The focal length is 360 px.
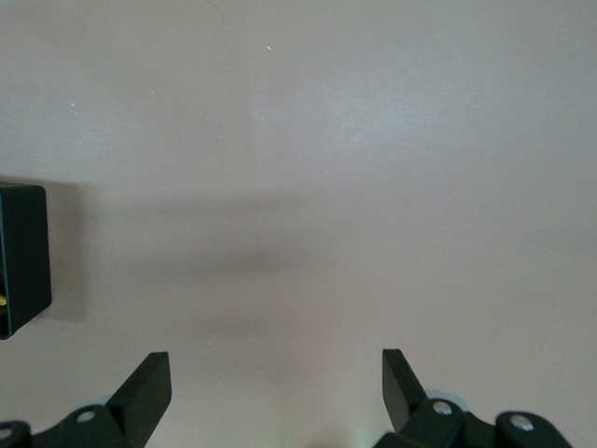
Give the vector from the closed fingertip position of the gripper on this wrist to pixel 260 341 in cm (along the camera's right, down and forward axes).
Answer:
(-6.3, 15.2, 49.7)

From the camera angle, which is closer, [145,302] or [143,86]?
[143,86]

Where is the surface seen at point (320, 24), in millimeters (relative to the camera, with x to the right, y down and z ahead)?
(30, -308, 549)

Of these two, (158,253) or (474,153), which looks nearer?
(474,153)

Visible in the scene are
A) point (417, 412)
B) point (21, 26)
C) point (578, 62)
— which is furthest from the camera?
point (21, 26)

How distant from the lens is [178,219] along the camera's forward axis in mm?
624

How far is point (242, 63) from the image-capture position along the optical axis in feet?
1.861

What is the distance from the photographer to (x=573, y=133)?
55.8 cm

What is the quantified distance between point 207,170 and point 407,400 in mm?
546

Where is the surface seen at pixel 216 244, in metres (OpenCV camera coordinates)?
(-0.146, 0.032, 0.629)

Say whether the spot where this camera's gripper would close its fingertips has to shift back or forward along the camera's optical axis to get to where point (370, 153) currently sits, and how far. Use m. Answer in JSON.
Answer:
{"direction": "forward", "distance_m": 0.419}

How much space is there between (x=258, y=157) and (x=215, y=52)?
0.175 metres

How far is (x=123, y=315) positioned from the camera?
2.185 ft

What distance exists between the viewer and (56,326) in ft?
2.225

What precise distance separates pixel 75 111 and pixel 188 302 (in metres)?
0.378

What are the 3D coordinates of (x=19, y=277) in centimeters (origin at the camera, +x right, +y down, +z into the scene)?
(-44.4, 8.2, 56.4)

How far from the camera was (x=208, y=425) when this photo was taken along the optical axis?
2.308 feet

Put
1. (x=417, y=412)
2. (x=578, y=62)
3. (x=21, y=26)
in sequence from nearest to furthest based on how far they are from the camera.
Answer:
(x=417, y=412), (x=578, y=62), (x=21, y=26)

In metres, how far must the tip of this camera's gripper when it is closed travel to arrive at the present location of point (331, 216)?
0.454

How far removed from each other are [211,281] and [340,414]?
35.2 cm

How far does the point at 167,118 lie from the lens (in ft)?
1.938

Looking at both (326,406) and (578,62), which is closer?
(578,62)

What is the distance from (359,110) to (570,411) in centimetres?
65.9

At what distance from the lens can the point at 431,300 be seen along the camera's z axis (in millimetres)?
626

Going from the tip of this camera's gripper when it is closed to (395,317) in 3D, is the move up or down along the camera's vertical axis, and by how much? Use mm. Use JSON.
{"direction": "down", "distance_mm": 103}

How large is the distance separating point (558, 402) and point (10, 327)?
935mm

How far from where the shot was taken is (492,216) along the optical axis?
1.941 feet
